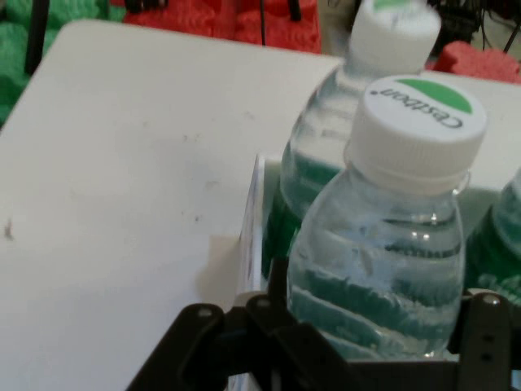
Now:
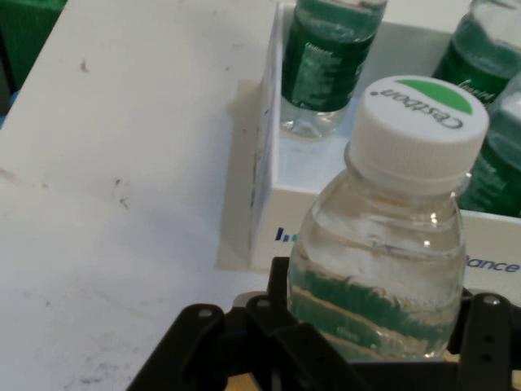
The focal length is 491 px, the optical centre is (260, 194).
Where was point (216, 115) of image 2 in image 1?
[178, 294]
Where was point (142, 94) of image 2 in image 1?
[81, 267]
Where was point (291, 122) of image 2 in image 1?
hidden
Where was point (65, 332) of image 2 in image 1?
out of view
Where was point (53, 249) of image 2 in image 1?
out of view
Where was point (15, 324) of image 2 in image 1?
out of view
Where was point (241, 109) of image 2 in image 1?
[212, 281]
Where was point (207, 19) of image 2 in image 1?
[175, 149]
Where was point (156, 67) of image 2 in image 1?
[104, 223]
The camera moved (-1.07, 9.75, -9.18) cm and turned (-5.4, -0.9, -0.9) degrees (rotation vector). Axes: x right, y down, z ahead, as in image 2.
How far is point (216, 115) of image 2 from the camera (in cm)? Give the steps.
In image 1: (178, 294)
Lens distortion: small
Corrected for the turn = (178, 294) rotated by (5.4, 0.9, 0.9) degrees = (186, 245)
Shift in y = 245 - 115 = 130 px
Pixels from centre = 245 - 194 = 51 px
Depth = (focal length × move down - pixels from centre × move ahead) / shift = (491 × 9.75 - 51 × (-9.18)) / 130 = (4787.25 - (-468.18)) / 130 = 5255.43 / 130 = 40.4 cm
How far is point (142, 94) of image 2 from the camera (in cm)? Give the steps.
In image 1: (81, 267)
Lens distortion: small
Corrected for the turn = (81, 267) rotated by (5.4, 0.9, 0.9) degrees = (91, 217)
Shift in y = 217 - 94 = 123 px
Pixels from centre = 217 - 194 = 23 px
Depth = (focal length × move down - pixels from centre × move ahead) / shift = (491 × 9.75 - 23 × (-9.18)) / 123 = (4787.25 - (-211.14)) / 123 = 4998.39 / 123 = 40.6 cm
